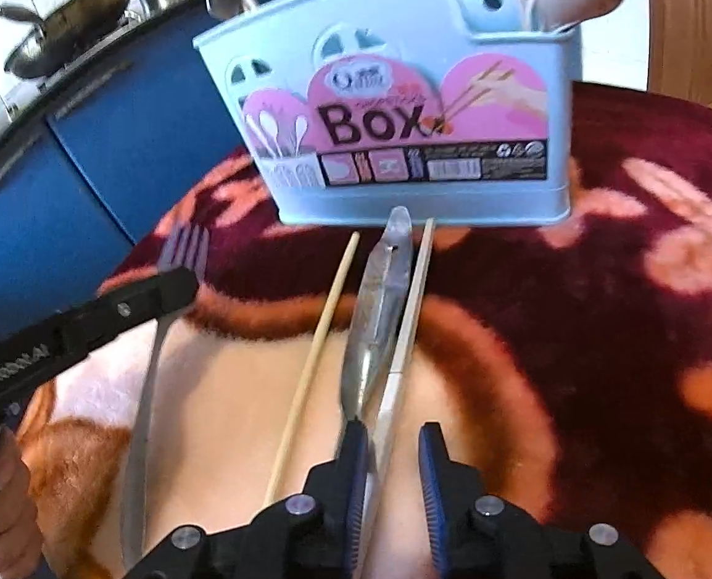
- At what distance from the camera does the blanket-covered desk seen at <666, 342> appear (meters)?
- 0.113 meters
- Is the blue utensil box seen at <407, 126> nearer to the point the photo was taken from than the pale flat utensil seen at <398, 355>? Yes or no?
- no
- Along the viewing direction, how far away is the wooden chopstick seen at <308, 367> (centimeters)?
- 15.6 centimeters
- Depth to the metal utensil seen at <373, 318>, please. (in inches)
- 6.2 inches
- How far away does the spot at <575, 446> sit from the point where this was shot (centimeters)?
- 10.2 centimeters
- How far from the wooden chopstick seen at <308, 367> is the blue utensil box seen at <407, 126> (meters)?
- 0.122 meters
